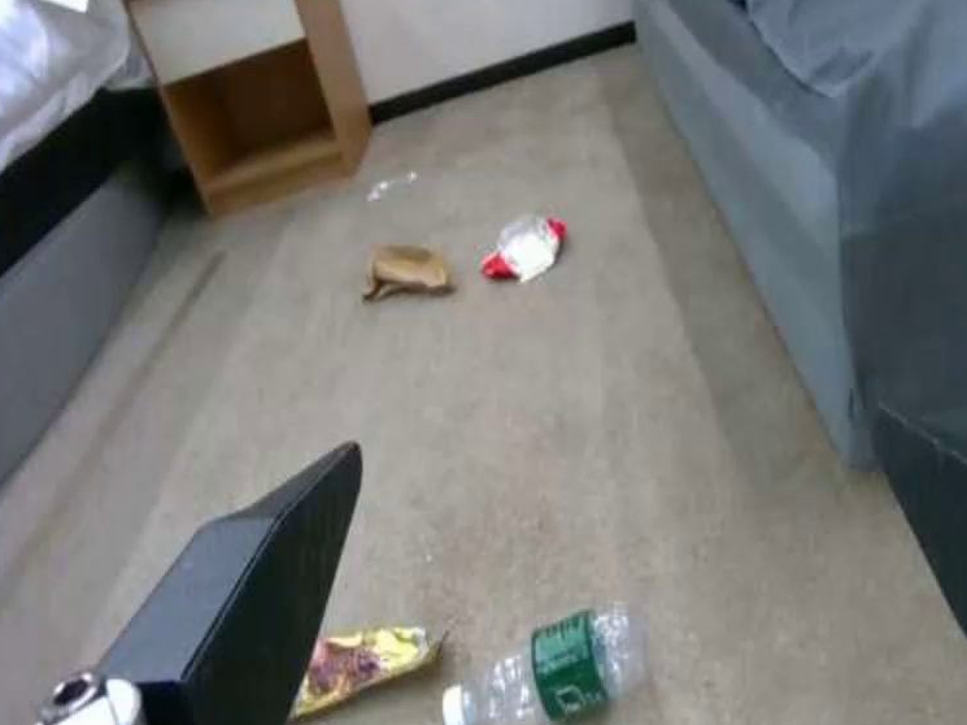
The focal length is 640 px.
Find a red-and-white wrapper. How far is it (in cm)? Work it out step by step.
Pixel: (525, 248)
Endpoints: (495, 248), (562, 248)
Size in pixels = 562 - 495 = 67 px
Real size: about 11.6 cm
Depth = focal length * real size / size in pixels = 640 * 11.6 / 67 = 110.8 cm
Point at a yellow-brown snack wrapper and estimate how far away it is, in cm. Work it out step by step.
Pixel: (360, 664)
Endpoints: (347, 634), (370, 687)
Size in pixels = sqrt((370 - 347)^2 + (687 - 634)^2) = 58 px
Real size: about 5.9 cm
Depth = focal length * real size / size in pixels = 640 * 5.9 / 58 = 65.1 cm
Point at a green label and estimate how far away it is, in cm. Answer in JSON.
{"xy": [548, 672], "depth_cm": 52.4}
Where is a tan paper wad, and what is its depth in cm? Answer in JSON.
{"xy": [406, 269], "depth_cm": 113.3}
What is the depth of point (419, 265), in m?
1.126
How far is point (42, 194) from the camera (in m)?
1.229
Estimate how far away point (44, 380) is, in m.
1.134
